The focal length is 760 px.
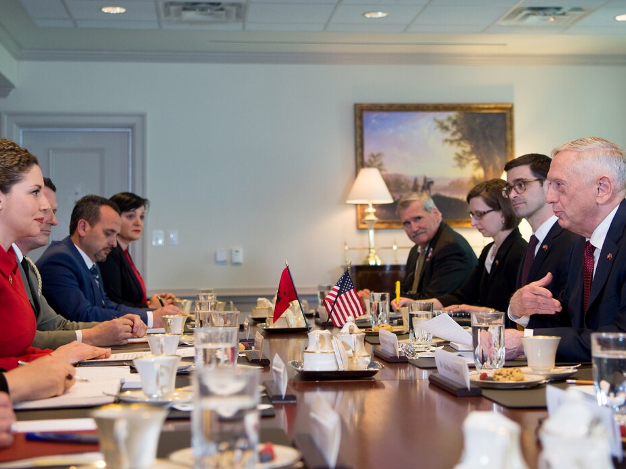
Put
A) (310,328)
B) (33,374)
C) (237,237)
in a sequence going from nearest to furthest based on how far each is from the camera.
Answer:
(33,374), (310,328), (237,237)

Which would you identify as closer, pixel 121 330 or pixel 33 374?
pixel 33 374

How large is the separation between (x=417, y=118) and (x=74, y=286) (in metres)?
3.85

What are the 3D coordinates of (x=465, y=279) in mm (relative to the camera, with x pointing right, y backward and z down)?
(1017, -5049, 301)

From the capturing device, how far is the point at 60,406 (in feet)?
4.78

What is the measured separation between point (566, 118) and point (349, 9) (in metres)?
2.56

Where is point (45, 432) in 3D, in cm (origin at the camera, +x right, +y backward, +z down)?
(-43, -120, 32)

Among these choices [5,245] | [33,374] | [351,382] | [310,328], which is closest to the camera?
[33,374]

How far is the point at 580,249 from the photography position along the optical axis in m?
2.63

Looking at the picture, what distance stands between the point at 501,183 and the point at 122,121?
11.4ft

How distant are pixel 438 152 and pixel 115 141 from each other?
2.81 m

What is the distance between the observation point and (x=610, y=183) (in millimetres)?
2493

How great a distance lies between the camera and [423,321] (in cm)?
238

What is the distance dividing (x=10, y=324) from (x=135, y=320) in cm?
70

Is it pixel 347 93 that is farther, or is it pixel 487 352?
pixel 347 93

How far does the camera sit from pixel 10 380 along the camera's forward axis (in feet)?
4.77

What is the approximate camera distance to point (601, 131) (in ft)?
22.7

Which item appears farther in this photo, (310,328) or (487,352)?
(310,328)

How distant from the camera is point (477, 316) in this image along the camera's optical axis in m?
1.88

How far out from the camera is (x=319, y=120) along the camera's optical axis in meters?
6.56

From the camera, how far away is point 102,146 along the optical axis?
651 cm

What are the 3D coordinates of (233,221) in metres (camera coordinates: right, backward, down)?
(-0.68, -6.48, -0.11)

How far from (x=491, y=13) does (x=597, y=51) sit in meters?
1.70
